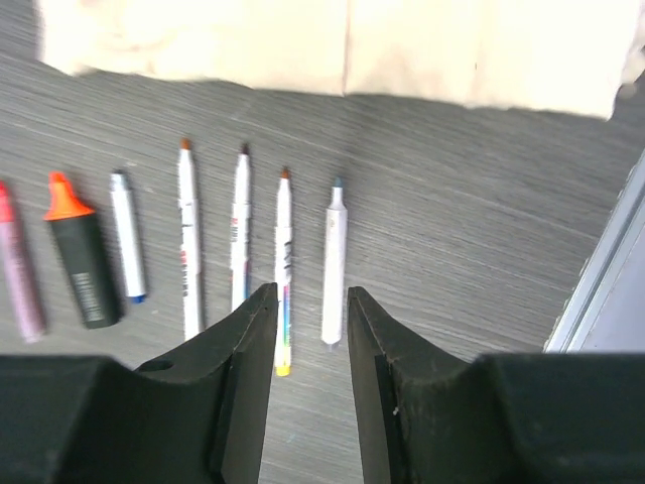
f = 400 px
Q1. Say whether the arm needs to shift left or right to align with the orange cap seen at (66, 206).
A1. Hmm, left.

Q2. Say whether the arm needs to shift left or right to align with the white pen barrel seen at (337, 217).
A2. Hmm, right.

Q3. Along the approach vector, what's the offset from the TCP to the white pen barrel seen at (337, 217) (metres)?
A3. Estimated 0.086 m.

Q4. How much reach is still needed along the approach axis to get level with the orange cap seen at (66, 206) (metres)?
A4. The orange cap seen at (66, 206): 0.086 m.

